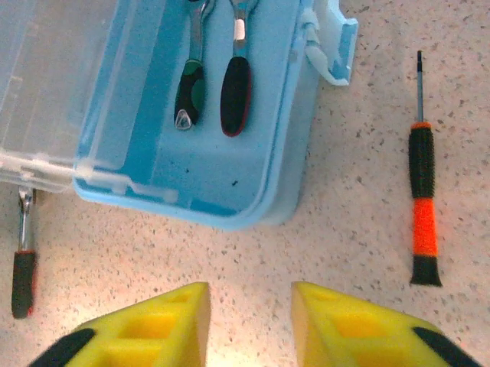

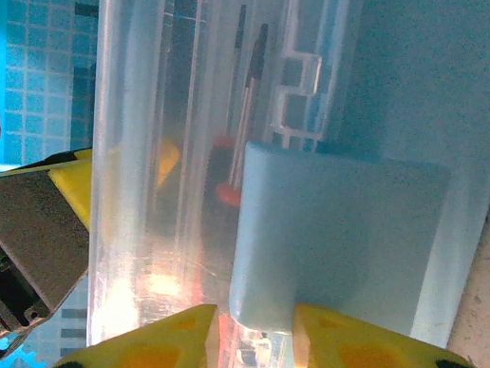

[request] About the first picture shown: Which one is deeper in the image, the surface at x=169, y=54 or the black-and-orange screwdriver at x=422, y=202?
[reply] the surface at x=169, y=54
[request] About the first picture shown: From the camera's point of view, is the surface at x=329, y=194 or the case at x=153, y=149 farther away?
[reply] the case at x=153, y=149
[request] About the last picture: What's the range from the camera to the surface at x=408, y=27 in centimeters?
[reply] 10.9 cm
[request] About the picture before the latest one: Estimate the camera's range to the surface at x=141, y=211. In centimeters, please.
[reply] 27.1 cm
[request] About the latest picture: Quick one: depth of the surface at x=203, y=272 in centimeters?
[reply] 11.2 cm
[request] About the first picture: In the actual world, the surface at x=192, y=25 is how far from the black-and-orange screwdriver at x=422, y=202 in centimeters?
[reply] 24.0 cm
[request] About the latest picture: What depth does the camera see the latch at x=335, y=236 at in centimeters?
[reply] 9.2 cm
